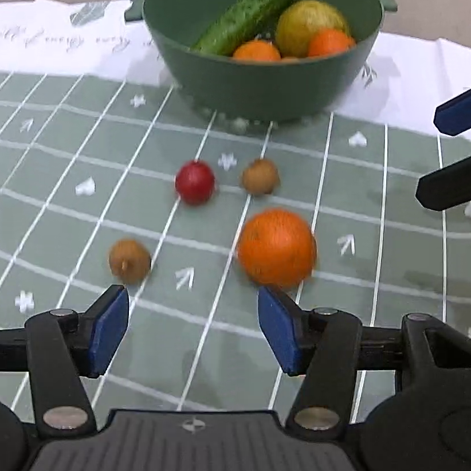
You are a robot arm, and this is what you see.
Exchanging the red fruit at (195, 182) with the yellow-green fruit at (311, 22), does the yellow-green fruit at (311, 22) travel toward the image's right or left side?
Left.

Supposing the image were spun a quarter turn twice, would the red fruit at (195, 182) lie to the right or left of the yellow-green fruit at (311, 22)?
Right.

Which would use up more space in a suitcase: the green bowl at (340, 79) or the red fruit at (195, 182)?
The green bowl.

